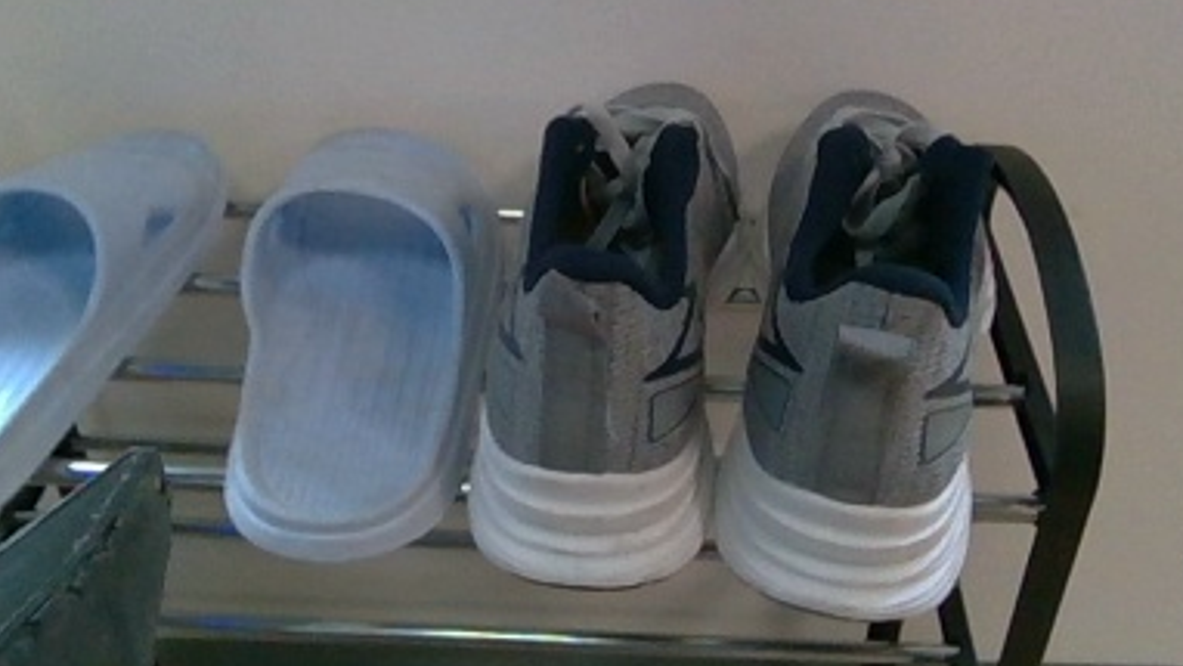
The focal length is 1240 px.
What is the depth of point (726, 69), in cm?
56.4
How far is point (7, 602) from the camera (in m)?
0.078
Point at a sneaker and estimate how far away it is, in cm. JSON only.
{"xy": [593, 481], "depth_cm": 41.1}
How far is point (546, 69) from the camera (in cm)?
56.8
